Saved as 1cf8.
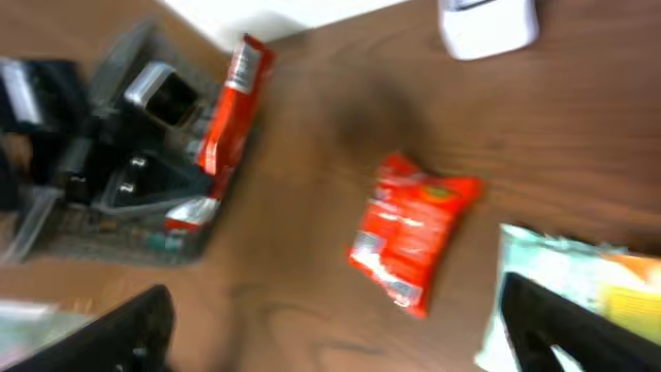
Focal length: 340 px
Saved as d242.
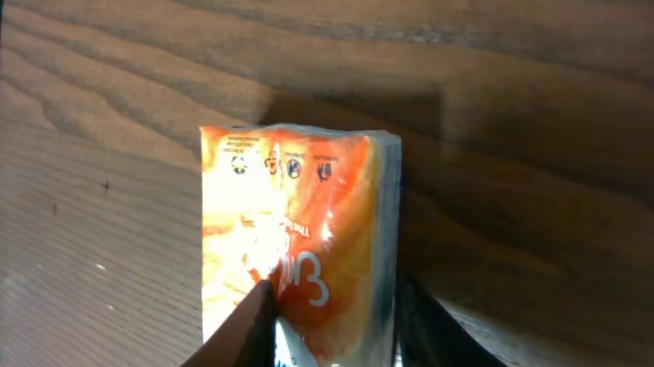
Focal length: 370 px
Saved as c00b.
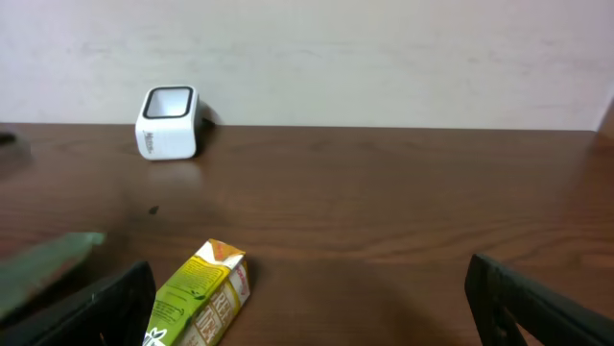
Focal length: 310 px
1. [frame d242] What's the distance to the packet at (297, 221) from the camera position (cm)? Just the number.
8.6
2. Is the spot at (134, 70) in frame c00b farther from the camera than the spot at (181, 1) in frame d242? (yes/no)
Yes
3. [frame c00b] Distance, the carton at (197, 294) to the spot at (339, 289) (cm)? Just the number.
13.0
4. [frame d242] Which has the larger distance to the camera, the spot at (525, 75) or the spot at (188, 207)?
spot at (188, 207)
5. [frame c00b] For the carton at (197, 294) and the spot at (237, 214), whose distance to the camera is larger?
spot at (237, 214)
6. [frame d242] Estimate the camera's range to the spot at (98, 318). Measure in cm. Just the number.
16.0
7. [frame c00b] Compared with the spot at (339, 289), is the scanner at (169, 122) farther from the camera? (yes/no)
Yes
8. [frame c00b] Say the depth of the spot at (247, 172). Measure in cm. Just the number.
46.5
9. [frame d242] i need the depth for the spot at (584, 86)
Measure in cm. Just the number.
8.4
